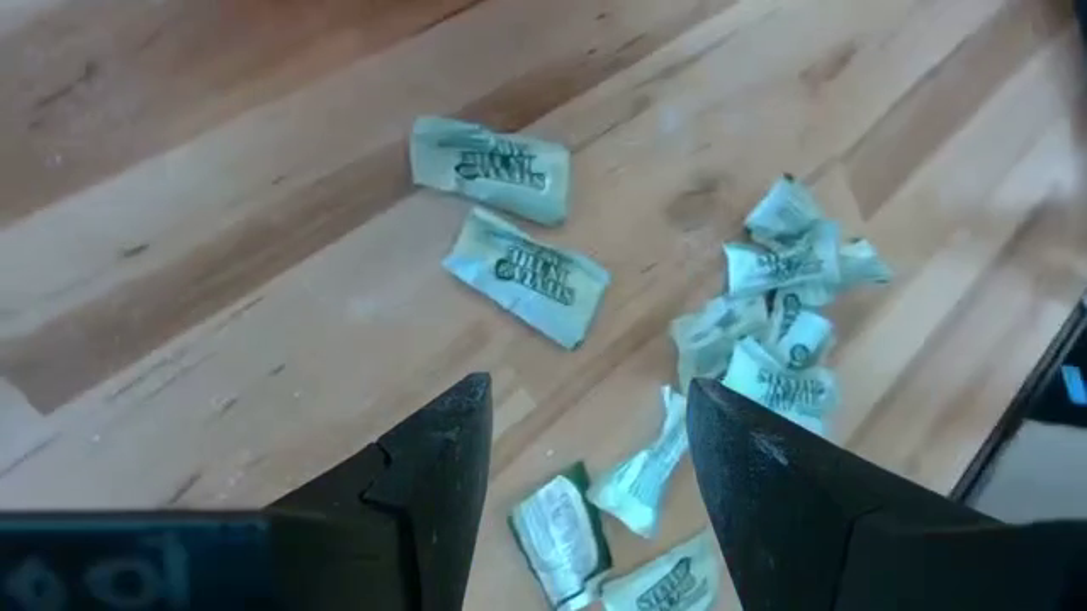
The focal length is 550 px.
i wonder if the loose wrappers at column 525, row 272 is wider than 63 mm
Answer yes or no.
No

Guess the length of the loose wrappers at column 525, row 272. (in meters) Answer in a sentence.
At its longest, the loose wrappers at column 525, row 272 measures roughly 0.059 m.

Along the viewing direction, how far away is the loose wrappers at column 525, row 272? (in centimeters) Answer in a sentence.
The loose wrappers at column 525, row 272 sits 19.8 cm from the camera.

